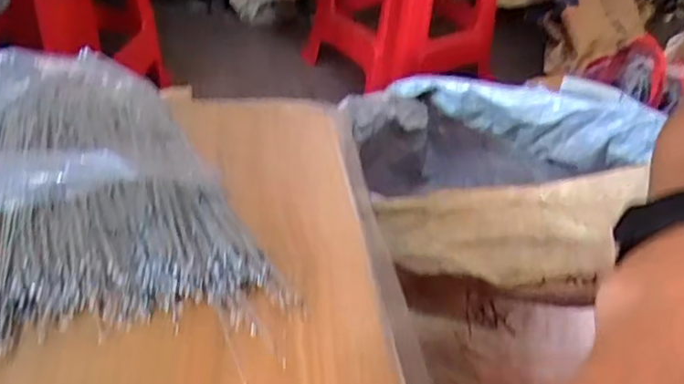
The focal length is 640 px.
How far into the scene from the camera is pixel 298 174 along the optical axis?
1.386 ft

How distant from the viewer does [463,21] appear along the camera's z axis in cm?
211.5

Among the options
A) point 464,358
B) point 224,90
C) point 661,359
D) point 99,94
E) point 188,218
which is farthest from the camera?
point 224,90

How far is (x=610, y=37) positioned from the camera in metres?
1.70

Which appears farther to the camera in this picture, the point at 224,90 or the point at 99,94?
the point at 224,90

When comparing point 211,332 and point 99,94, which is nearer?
point 211,332

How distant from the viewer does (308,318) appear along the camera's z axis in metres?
0.33

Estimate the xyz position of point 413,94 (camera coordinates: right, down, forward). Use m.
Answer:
(0.084, -0.116, 0.754)

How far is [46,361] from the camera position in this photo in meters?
0.29

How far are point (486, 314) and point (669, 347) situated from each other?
0.39 meters

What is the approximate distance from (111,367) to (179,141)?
0.525 ft

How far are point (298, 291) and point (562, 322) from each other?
376 millimetres

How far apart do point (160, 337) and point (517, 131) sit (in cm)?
52.7

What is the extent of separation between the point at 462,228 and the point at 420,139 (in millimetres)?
306

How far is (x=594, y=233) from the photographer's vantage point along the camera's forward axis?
18.92 inches

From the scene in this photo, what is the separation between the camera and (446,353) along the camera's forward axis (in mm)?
614

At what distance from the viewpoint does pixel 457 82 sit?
72.4 centimetres

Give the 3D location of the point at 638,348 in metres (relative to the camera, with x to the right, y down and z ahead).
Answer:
(0.102, 0.054, 0.229)

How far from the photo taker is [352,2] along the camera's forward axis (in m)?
1.88

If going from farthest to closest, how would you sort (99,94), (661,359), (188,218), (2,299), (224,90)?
(224,90)
(99,94)
(188,218)
(2,299)
(661,359)

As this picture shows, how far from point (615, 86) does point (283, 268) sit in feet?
3.83

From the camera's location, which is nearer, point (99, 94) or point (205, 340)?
point (205, 340)

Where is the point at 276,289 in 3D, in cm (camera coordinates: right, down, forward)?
(-3.5, 5.1, 33.8)
